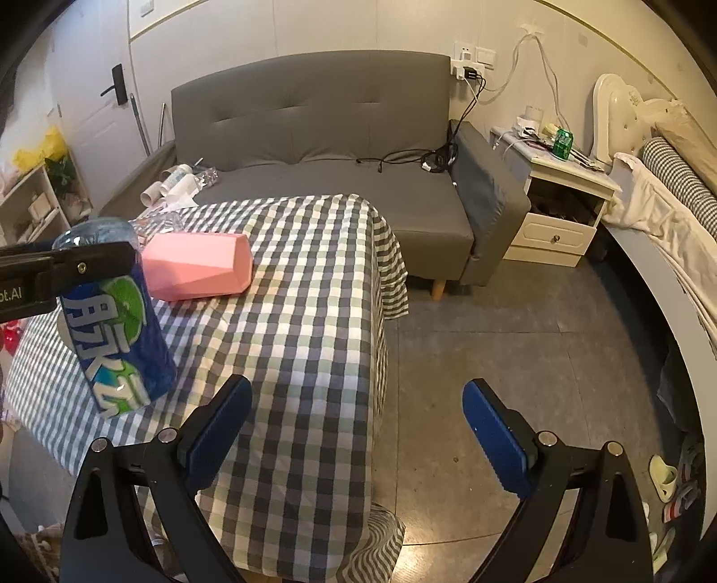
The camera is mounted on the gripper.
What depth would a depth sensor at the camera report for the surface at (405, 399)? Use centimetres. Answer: 67.1 centimeters
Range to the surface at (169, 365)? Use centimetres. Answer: 15.7 centimeters
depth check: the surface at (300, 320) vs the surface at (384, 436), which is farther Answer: the surface at (384, 436)
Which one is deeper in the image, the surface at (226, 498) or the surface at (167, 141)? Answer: the surface at (167, 141)
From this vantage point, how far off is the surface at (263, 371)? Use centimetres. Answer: 18.8 centimeters
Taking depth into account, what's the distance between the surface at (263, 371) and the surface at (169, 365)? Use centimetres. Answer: 7.1 centimeters
